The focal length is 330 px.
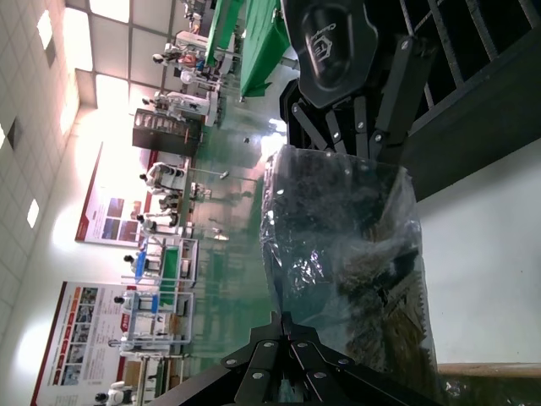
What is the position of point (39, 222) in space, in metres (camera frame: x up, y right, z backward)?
(-0.422, -4.688, -6.722)

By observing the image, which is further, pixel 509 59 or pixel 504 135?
pixel 504 135

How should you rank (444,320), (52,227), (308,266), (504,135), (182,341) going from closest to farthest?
(308,266), (504,135), (444,320), (182,341), (52,227)

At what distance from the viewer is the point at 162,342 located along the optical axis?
5800 mm

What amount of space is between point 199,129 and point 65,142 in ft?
10.107

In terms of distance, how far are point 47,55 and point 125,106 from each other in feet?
7.384

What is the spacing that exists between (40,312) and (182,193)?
3503mm

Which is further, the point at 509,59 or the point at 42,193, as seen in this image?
the point at 42,193

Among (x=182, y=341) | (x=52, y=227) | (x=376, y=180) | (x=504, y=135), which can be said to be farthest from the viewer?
(x=52, y=227)

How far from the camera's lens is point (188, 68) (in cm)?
603.4

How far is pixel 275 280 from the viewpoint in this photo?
18.1 cm

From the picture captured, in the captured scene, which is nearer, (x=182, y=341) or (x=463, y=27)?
(x=463, y=27)

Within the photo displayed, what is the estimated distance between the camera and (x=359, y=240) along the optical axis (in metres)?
0.202

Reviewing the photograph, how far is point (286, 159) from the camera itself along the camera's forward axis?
199 mm

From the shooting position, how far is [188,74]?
6.051m

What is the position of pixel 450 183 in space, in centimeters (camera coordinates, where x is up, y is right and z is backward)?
(2.6, 25.5, -46.0)

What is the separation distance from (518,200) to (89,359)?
24.851 feet

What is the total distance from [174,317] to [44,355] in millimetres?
2506

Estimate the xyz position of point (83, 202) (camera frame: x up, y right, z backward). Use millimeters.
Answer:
(-25, -4088, -7280)

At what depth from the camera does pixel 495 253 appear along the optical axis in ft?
1.264

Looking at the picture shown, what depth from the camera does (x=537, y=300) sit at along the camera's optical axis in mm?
330

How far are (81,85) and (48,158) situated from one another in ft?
6.817

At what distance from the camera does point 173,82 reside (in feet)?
25.716
